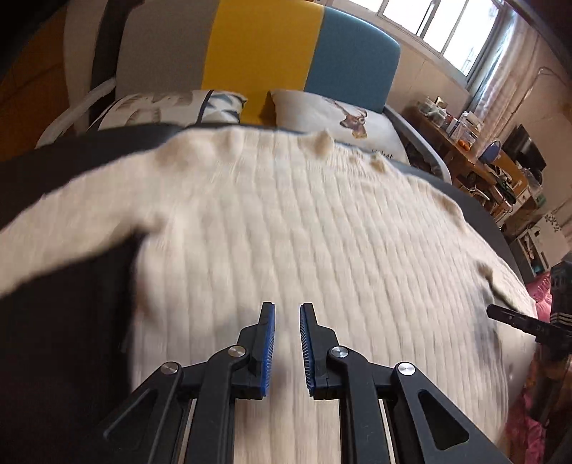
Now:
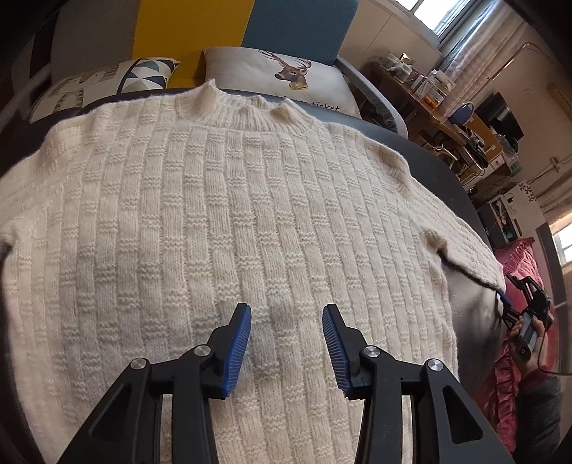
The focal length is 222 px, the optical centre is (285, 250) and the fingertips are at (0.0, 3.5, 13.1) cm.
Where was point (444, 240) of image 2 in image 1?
[490, 272]
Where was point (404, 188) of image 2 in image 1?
[460, 230]
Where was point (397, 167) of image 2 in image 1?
[455, 214]
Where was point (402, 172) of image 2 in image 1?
[459, 218]
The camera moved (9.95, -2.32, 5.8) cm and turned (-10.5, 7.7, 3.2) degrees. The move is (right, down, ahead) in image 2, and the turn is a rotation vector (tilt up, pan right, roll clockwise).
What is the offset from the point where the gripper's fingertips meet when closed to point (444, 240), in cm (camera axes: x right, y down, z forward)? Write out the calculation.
Same point in image 1: (490, 272)
Lens distortion: too large to triangulate
Depth ≈ 24.0 cm
Right of the camera ≈ 21.2 cm
Down from the camera ≈ -1.4 cm
Offset = (right, down, depth) - fingertips = (21.2, -1.4, 24.0) - (0.0, 3.5, 13.1) = (21.2, -4.9, 10.9) cm
Would closing now pinch that exact spot? no
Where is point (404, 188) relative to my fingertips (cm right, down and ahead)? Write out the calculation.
Same point in image 1: (460, 230)
Lens distortion: too large to triangulate
Depth ≈ 27.6 cm
Right of the camera ≈ 17.1 cm
Down from the camera ≈ -8.9 cm
Offset = (right, down, depth) - fingertips = (17.1, -8.9, 27.6) - (0.0, 3.5, 13.1) = (17.1, -12.4, 14.5) cm
Would closing now pinch that exact spot? no
